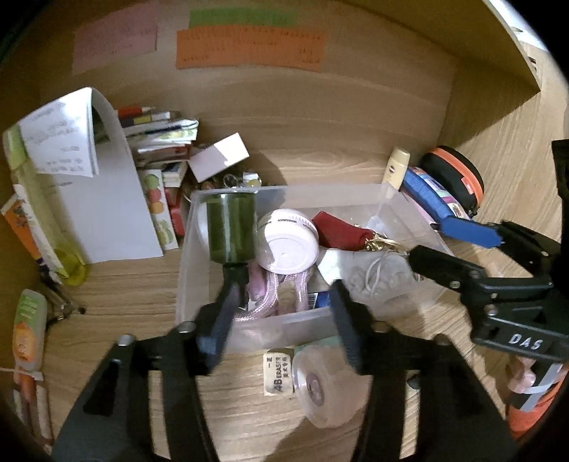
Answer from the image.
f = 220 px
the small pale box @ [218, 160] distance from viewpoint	10 in
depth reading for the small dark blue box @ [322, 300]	8 in
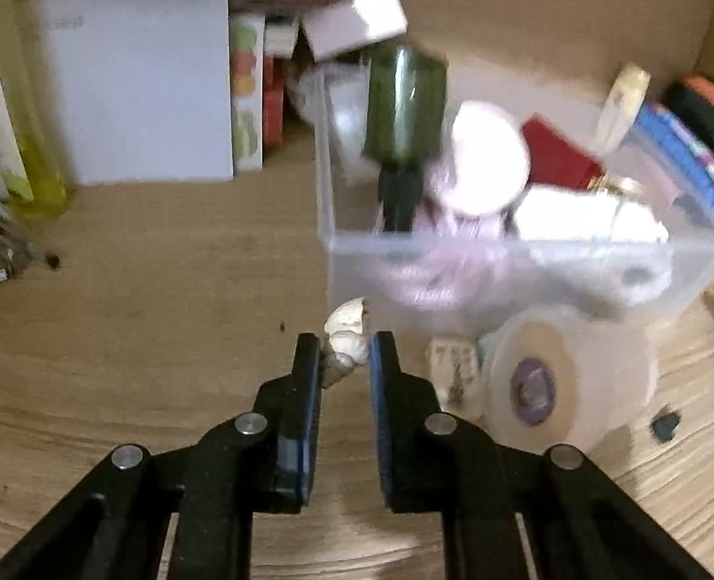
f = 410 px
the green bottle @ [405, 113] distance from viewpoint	7 in
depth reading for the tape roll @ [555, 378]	5 in
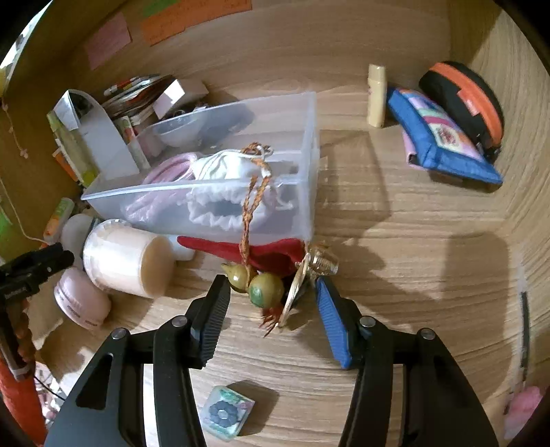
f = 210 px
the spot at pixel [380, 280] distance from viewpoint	6 in
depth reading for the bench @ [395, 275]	5 in
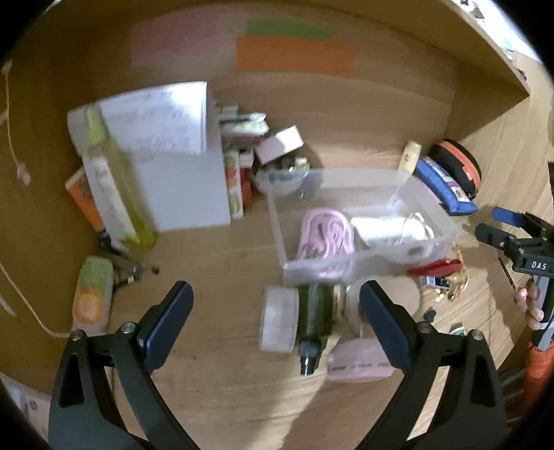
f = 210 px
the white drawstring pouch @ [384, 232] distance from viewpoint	10 in
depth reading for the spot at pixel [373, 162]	17 in
